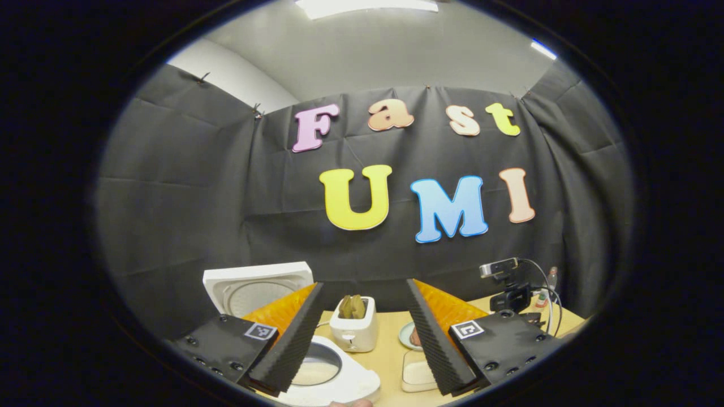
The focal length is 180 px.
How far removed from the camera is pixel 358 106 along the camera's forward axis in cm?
98.0

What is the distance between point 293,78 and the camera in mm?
2042

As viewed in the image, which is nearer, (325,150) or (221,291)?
(221,291)

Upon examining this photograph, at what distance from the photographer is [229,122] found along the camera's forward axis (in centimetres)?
86.5

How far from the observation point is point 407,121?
89.8 cm

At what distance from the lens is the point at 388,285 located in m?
0.801

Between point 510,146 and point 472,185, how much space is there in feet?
1.383

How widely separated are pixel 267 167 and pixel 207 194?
1.427 ft

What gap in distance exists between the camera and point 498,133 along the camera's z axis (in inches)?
29.39

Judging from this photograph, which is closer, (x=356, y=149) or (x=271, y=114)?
(x=356, y=149)

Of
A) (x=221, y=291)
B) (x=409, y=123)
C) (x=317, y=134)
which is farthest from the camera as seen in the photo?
(x=317, y=134)

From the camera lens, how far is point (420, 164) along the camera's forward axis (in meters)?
0.845

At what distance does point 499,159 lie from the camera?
2.412 feet

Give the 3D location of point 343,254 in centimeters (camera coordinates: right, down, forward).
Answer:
(-9.3, 27.7, 86.2)

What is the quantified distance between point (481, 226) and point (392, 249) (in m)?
0.456

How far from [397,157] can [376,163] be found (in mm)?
116

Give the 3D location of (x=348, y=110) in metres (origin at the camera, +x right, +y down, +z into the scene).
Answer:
(-0.082, -0.678, 0.989)

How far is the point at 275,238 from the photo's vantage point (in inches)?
36.77

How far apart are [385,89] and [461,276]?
1.341m

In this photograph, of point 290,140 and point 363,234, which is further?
point 290,140

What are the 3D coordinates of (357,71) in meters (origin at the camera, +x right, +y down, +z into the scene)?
(-0.069, -2.291, 2.004)

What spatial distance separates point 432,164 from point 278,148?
3.052 feet

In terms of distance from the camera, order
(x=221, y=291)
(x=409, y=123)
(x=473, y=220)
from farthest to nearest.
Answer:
(x=409, y=123) → (x=473, y=220) → (x=221, y=291)
